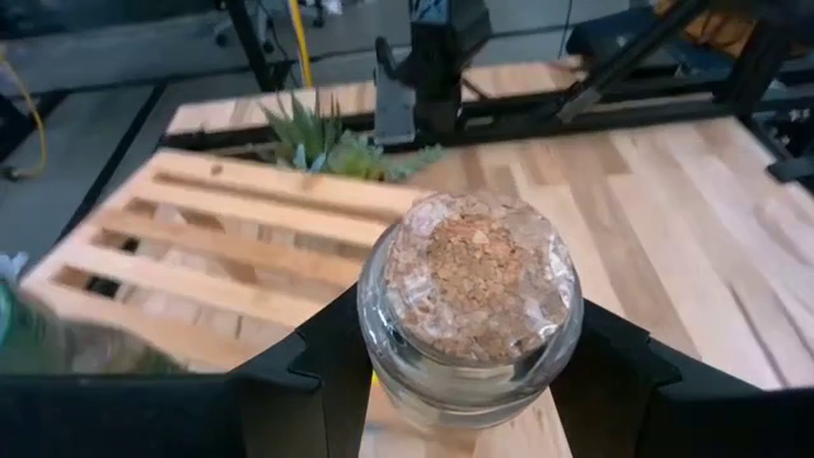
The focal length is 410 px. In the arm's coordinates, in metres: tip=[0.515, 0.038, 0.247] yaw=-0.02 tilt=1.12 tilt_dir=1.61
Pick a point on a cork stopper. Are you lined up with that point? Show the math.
Cork stopper: at (469, 305)
Going straight down, the gripper lands at: (448, 305)
Offset right in the picture ≈ 0.004 m
Offset up in the picture ≈ -0.024 m
Picture right, in the arm's axes = (cos(yaw), sin(yaw)) = (cos(-0.02), sin(-0.02)) = (1.000, -0.020)
Picture up, in the arm's axes = (-sin(yaw), cos(yaw)) = (0.020, 1.000)
Move = offset right * picture right + offset up * picture up = 0.004 * (1.000, -0.020) + (-0.024) * (0.020, 1.000) = (0.004, -0.024) m
Goal = tip + move = (0.515, 0.038) + (0.004, -0.024) = (0.519, 0.014) m
Length of the move = sqrt(0.004^2 + (-0.024)^2) = 0.024 m
Lined up (within 0.02 m)? 0.024 >= 0.02, so no
